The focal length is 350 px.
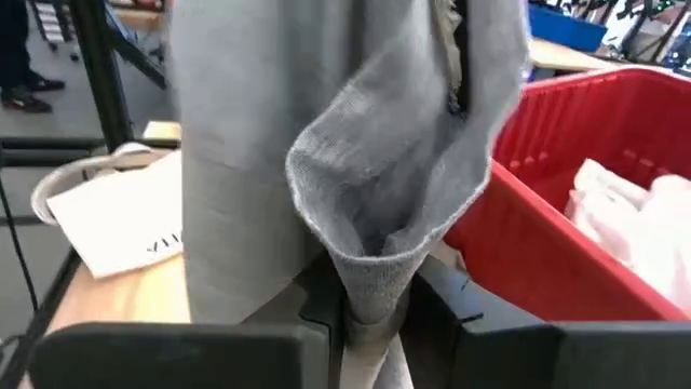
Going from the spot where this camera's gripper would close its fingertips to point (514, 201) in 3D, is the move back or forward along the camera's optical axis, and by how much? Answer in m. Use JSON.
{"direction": "forward", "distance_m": 0.260}

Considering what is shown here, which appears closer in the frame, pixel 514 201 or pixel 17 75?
pixel 514 201

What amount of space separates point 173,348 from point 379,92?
63mm

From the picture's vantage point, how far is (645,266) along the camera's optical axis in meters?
0.433

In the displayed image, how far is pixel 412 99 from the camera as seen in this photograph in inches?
3.12

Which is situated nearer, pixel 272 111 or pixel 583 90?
pixel 272 111

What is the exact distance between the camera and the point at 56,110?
2347mm

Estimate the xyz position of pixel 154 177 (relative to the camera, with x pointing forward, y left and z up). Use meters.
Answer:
(0.560, 0.304, 0.027)

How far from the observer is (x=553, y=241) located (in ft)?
1.090

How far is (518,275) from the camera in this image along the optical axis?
409mm

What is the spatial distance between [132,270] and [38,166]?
0.329 m

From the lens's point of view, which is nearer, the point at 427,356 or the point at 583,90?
the point at 427,356

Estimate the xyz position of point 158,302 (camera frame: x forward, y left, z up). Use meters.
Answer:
(0.420, 0.225, -0.129)

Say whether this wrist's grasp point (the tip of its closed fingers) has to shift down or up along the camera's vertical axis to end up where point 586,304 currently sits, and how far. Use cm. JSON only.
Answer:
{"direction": "down", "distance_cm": 8.1}

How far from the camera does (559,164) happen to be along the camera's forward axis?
2.206 feet

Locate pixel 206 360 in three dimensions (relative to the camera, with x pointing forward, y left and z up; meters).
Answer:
(0.034, 0.013, -0.016)

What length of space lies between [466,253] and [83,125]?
2.587 m

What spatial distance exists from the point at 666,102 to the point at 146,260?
0.832 m

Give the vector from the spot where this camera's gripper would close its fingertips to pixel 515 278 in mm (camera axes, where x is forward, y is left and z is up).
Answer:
(309, -194, -81)

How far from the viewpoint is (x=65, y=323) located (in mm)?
382

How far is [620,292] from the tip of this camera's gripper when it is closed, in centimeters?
27.1

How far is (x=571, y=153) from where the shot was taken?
0.667m

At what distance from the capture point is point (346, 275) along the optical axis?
69 mm

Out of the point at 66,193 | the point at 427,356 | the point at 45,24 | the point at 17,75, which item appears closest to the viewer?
the point at 427,356

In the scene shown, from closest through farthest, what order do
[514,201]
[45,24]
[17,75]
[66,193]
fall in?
[514,201] < [66,193] < [45,24] < [17,75]

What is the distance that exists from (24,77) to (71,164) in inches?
106.47

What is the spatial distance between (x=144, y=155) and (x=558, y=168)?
2.514 ft
